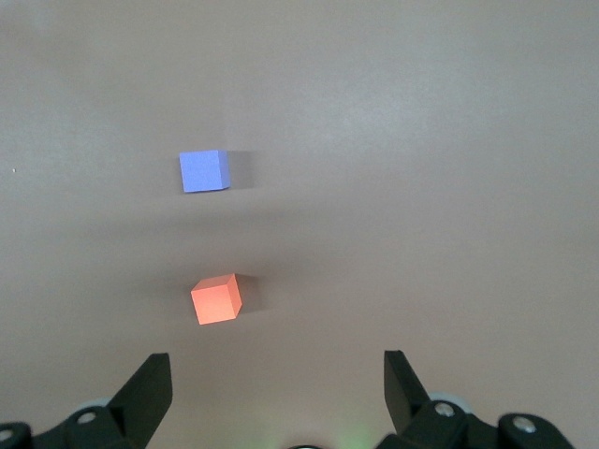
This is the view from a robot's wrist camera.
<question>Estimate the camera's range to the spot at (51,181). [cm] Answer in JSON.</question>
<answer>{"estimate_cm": 61.6}</answer>
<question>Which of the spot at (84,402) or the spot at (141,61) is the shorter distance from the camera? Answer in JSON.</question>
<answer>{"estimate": "spot at (141,61)"}</answer>
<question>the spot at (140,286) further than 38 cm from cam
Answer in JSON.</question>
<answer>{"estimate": true}</answer>
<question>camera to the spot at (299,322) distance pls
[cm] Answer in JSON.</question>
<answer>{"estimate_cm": 65.7}</answer>
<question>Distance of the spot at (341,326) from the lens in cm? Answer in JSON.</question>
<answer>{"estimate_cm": 65.7}</answer>
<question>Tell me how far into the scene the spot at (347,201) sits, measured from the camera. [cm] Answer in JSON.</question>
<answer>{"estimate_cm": 61.0}</answer>
